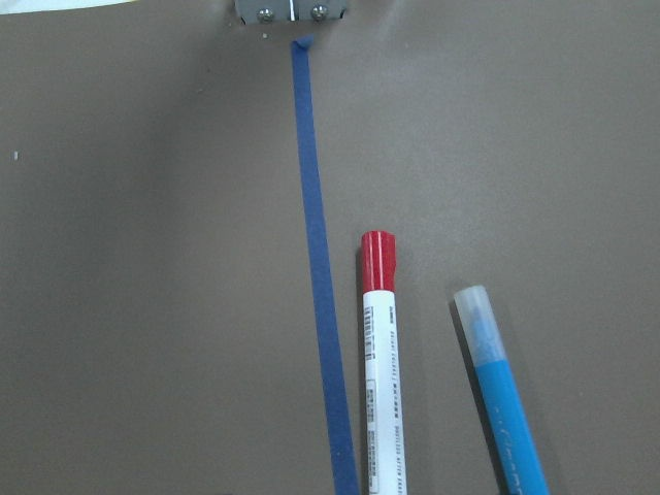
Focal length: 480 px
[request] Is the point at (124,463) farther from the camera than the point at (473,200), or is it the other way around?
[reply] point at (473,200)
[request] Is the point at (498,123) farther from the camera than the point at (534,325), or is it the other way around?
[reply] point at (498,123)
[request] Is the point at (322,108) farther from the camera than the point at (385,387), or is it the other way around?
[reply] point at (322,108)
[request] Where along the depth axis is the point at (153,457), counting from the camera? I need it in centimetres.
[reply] 20.8
